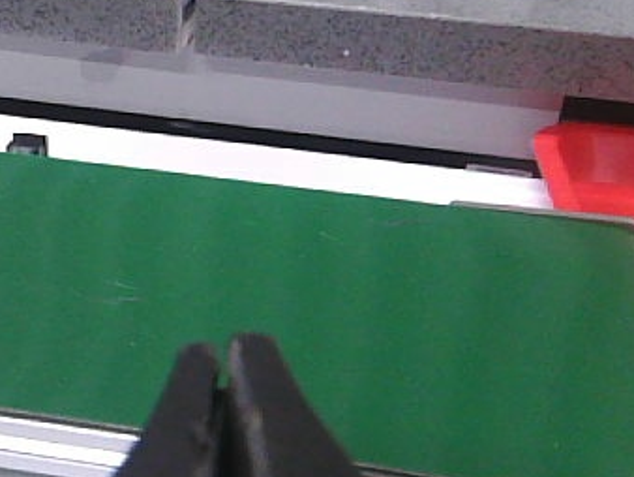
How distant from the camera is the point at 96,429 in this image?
0.858 feet

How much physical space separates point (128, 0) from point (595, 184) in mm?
288

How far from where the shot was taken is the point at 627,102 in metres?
0.535

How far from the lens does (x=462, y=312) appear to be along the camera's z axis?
326 millimetres

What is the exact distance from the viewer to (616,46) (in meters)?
0.510

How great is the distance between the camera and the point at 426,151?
57.3 centimetres

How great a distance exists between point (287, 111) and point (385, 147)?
64 mm

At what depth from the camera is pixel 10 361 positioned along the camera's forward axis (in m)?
0.279

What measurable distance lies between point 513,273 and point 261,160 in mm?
237

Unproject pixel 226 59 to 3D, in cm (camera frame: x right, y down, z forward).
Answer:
(-5.3, -10.5, 53.5)

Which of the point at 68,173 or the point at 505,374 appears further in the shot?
the point at 68,173

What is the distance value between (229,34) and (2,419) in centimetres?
31.7

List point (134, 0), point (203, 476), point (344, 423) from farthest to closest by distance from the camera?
point (134, 0)
point (344, 423)
point (203, 476)

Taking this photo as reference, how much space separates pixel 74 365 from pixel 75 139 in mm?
298

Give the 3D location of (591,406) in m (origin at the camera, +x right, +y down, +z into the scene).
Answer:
(0.081, 0.049, 0.293)

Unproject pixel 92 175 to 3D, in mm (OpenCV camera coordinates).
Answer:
(-93, -26, 376)

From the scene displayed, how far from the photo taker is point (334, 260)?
0.343 m

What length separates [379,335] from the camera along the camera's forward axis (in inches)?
12.19

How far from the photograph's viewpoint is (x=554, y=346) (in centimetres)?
31.5

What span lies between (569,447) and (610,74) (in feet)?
0.975

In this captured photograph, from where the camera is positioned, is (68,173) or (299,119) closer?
(68,173)

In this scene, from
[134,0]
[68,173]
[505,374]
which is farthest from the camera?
[134,0]

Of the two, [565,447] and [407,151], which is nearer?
[565,447]
